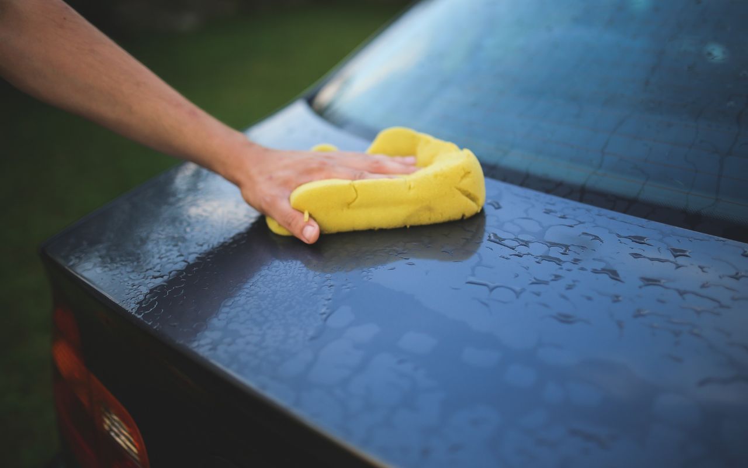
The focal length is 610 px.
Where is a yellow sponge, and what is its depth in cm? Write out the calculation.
Location: (400, 193)
Edges: (266, 219), (482, 171)
Apparent span = sqrt((482 - 266)^2 + (219 - 171)^2) = 221 px
Physical span: about 20.0 cm
Distance from the camera = focal length * physical span / apparent span = 610 * 20.0 / 221 = 55.2 cm
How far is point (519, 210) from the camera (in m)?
0.553
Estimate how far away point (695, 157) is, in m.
0.552
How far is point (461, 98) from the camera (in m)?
0.694
